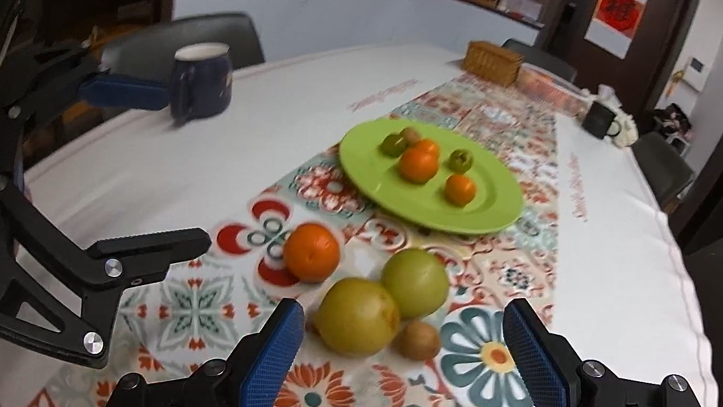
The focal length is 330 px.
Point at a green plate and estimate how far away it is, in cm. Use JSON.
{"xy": [496, 205], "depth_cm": 34.8}
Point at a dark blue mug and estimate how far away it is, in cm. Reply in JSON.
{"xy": [201, 82], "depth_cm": 32.0}
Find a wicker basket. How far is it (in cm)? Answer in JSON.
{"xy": [493, 62], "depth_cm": 86.6}
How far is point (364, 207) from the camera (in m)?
0.307
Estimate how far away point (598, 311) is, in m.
0.280
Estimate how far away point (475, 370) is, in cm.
20.5
